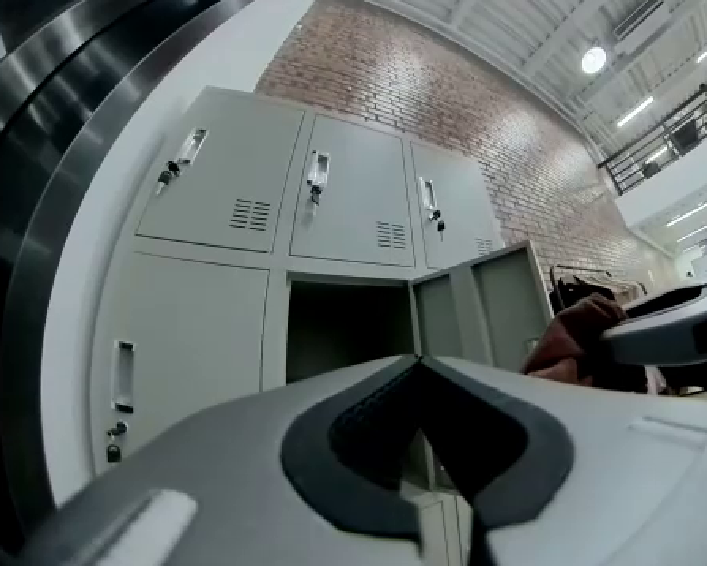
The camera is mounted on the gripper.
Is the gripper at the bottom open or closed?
The gripper's fingertips are touching, so it looks closed.
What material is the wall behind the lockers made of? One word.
Brick
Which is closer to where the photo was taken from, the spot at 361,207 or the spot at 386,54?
The spot at 361,207.
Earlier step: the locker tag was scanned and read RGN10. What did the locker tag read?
The locker tag read RGN10.
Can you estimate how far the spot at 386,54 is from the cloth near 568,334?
240.6cm.
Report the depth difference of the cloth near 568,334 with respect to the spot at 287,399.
5.0cm.
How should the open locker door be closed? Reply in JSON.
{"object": "open locker door", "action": "push gently on its hinge until shut", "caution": "keep the gripper clear of the door's edge"}
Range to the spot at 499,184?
135.9cm.
